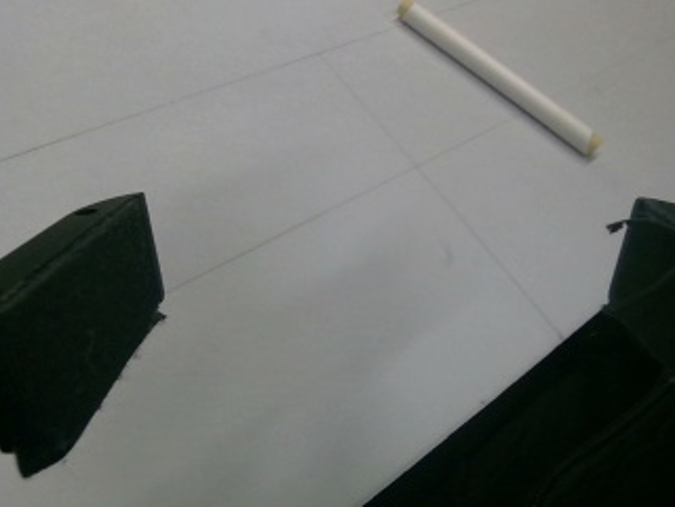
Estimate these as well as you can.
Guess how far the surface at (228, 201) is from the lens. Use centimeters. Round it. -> 21 centimeters
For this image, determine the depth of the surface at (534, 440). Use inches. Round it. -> 7 inches
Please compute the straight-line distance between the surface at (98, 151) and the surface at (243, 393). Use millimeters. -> 131 millimeters
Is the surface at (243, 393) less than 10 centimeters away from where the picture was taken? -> no
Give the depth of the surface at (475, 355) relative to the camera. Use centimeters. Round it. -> 19 centimeters
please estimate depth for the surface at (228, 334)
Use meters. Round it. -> 0.18 meters
